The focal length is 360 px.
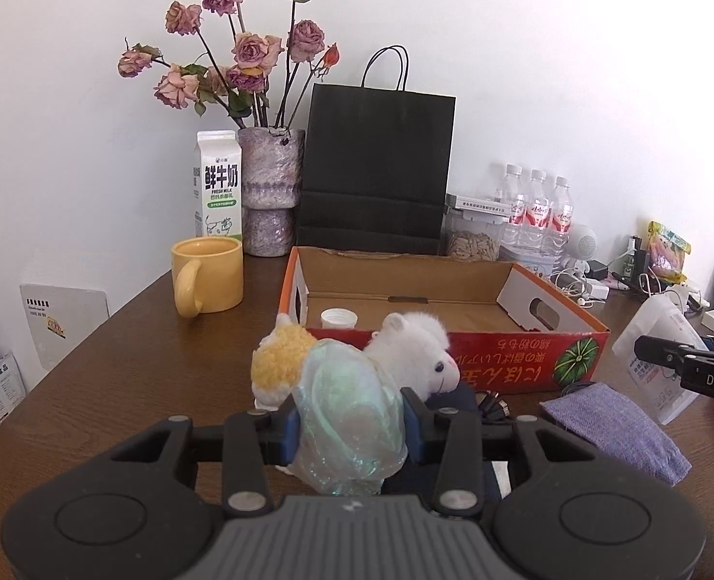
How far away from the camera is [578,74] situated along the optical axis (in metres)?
0.61

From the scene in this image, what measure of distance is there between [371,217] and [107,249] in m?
0.68

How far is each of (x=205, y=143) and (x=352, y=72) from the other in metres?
0.33

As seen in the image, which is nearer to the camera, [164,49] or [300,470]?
[300,470]

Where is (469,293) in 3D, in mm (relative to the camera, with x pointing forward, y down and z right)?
(525, 4, 168)

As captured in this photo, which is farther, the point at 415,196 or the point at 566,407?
the point at 415,196

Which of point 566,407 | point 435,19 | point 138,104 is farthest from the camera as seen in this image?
point 138,104

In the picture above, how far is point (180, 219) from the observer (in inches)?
29.26

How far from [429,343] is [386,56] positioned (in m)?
0.64

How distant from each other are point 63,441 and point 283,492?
7.36 inches

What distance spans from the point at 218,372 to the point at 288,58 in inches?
18.87

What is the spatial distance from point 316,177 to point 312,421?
0.55m

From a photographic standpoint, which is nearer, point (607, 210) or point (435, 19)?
point (435, 19)

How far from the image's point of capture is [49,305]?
0.82m

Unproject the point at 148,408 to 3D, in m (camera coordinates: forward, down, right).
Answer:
(0.254, 0.098, -0.175)

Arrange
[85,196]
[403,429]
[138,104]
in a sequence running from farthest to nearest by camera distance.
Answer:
[85,196]
[138,104]
[403,429]

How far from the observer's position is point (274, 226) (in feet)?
2.13

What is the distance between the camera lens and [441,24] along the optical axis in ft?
1.94

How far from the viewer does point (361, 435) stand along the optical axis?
0.397ft

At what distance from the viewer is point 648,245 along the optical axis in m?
0.72

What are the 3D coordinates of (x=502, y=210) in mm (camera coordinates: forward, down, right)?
(557, -135, 241)

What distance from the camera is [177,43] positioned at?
0.59 m

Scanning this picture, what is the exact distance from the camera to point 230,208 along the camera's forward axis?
585mm
